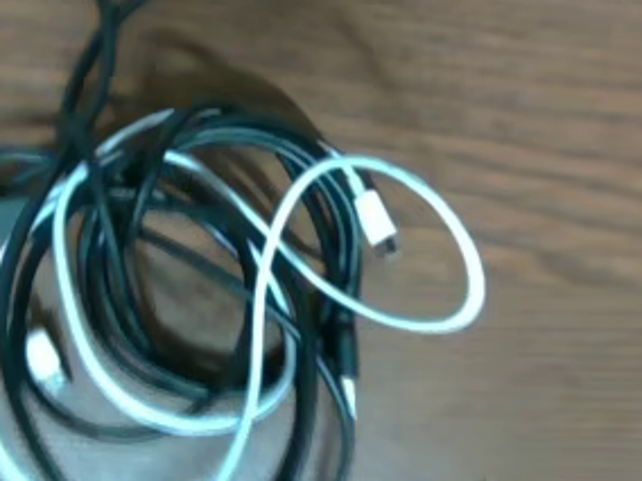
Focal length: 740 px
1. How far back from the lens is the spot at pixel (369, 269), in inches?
Looks like 10.7 in.
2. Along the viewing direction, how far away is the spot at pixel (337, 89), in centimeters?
I'd say 26.8 cm.
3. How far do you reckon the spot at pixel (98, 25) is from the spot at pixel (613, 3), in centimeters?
roughly 19.0 cm
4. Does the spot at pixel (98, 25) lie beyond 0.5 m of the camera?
No.
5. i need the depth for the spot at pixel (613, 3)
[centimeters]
The spot at pixel (613, 3) sits about 29.0 cm away.
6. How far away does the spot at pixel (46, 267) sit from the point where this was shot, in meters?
It's 0.246 m away.
